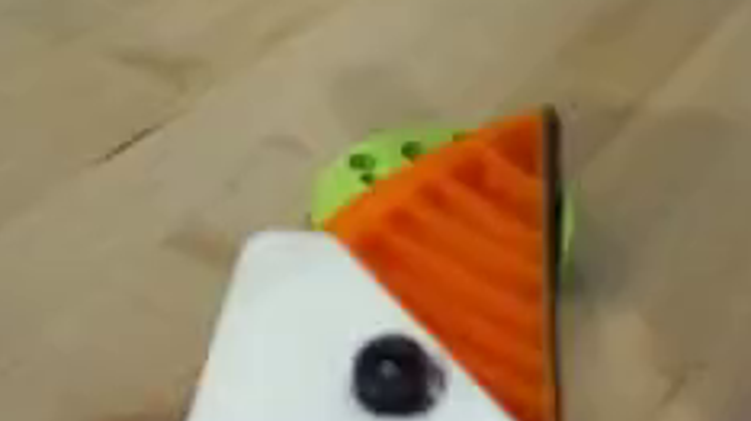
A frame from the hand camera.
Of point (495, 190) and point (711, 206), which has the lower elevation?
point (711, 206)

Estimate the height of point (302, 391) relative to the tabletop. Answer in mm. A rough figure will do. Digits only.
198

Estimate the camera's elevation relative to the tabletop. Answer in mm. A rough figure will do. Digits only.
282

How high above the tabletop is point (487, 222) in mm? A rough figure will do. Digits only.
191

